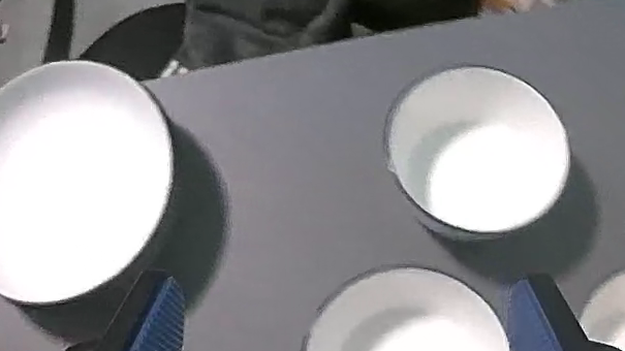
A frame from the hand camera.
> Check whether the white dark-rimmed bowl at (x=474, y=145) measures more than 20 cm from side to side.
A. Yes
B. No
B.
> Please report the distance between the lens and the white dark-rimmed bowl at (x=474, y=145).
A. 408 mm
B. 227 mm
A.
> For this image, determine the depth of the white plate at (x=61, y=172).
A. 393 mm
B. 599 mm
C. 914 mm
A.
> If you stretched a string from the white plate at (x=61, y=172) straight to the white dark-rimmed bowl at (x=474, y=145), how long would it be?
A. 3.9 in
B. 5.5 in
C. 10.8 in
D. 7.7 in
C.
